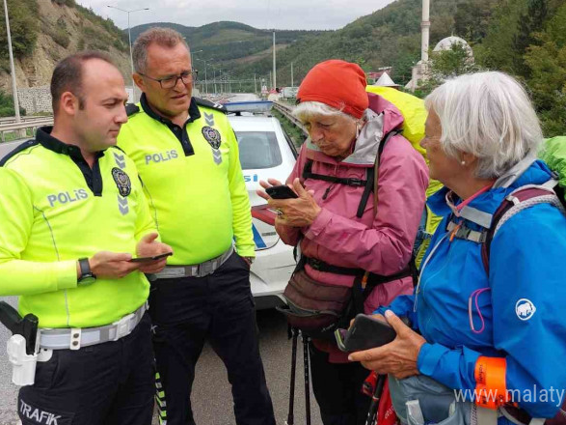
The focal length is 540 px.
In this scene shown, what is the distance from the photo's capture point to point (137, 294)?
209cm

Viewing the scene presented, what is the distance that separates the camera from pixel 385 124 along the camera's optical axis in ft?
7.53

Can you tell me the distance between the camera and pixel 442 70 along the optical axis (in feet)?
42.5

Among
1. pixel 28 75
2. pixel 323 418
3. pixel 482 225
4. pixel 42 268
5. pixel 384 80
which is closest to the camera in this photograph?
pixel 482 225

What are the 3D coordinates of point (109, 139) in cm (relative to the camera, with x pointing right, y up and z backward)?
(-65, 27, -201)

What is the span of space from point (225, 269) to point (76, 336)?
85 cm

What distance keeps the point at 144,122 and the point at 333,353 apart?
1.36 metres

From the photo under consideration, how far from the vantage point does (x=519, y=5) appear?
929 inches

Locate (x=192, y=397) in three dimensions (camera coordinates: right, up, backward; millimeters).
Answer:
(-582, -1186, -3442)

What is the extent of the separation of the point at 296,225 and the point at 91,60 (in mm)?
1010

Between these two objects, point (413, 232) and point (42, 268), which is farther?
point (413, 232)

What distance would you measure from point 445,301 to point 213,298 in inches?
53.0

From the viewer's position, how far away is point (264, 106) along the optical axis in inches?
334

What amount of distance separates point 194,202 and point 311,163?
57 centimetres

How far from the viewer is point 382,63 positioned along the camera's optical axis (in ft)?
185

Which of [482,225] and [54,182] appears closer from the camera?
[482,225]

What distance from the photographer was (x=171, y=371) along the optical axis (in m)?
2.54

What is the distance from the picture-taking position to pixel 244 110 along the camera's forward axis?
26.0 feet

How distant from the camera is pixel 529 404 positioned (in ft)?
4.35

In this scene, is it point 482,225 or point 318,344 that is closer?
point 482,225

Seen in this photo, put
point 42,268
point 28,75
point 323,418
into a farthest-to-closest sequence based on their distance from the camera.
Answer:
point 28,75, point 323,418, point 42,268

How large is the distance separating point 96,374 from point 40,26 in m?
69.6

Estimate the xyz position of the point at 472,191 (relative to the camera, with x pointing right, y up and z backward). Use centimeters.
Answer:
(55, 6, -155)
